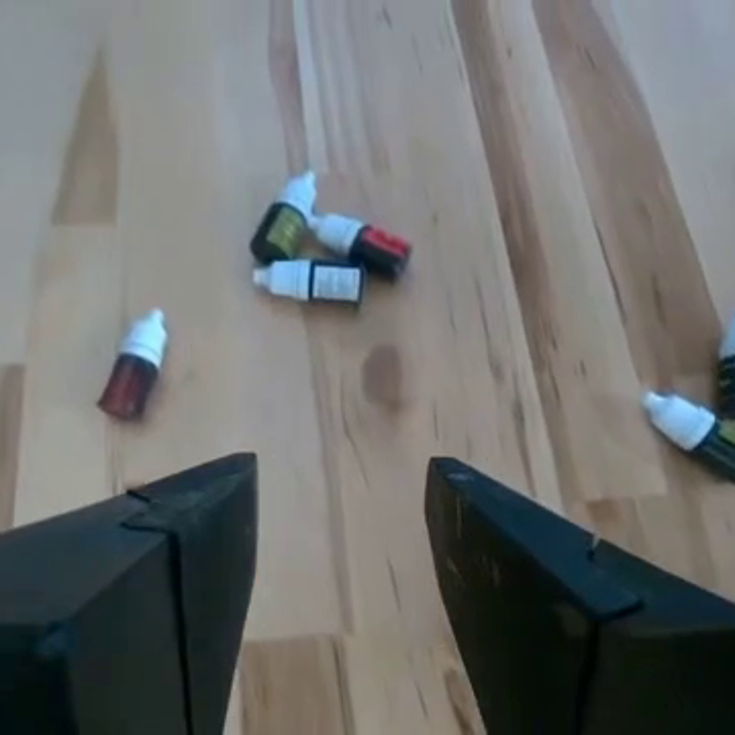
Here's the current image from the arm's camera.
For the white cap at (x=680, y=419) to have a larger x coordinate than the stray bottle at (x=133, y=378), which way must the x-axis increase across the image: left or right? Right.
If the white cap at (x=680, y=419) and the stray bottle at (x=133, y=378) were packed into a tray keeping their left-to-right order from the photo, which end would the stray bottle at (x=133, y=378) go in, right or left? Left.
